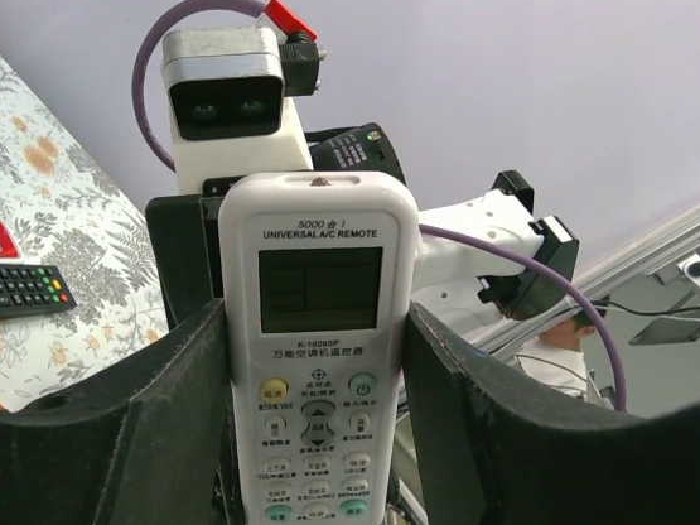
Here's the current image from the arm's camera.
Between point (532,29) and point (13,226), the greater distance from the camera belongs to point (532,29).
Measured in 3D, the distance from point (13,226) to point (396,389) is 46.7 centimetres.
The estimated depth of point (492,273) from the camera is 42.8 centimetres.
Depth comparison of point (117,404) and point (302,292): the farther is point (302,292).
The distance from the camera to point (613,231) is 83.0 centimetres.
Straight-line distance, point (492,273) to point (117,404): 38.8 centimetres.
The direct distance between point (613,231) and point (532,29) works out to 35.1 centimetres.
